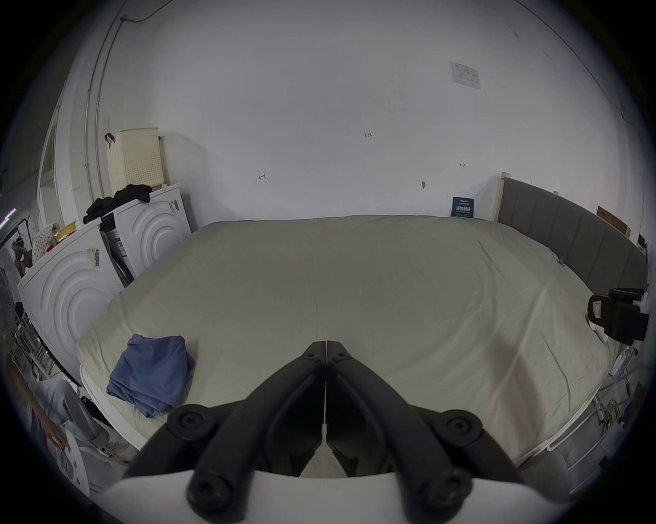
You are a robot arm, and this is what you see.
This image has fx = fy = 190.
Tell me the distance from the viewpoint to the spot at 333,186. Looks like 107.5 cm.
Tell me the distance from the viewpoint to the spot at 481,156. Looks like 86.1 cm.
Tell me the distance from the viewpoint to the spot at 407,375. Looks like 28.0 cm.
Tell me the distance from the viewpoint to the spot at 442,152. Looks like 90.3 cm.
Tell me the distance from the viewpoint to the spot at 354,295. Looks like 47.5 cm.
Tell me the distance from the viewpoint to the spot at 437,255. Looks like 62.1 cm.
